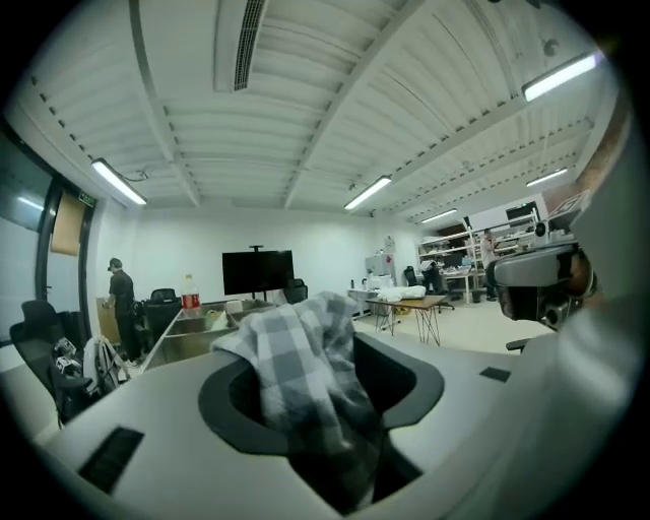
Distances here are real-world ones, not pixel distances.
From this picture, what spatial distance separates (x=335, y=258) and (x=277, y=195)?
2.01m

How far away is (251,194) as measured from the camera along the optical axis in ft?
9.54

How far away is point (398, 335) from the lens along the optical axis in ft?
8.07

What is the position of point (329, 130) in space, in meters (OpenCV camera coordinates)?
(0.081, -1.431, 1.433)

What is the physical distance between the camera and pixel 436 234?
665.3cm

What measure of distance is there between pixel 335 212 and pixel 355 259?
137.7 centimetres

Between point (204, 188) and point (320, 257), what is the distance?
2838 millimetres

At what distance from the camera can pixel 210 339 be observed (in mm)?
333

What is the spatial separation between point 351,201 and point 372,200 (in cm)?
125.1

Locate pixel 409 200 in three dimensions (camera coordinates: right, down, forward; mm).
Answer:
(2617, -1710, 4077)

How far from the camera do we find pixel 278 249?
10.514 ft

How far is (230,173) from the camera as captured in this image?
6.940ft

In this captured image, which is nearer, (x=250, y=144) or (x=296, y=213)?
(x=250, y=144)

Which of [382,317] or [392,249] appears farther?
[392,249]

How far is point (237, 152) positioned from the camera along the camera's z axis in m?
1.73

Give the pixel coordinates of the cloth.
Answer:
[300,367]

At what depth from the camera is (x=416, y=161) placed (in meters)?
2.20
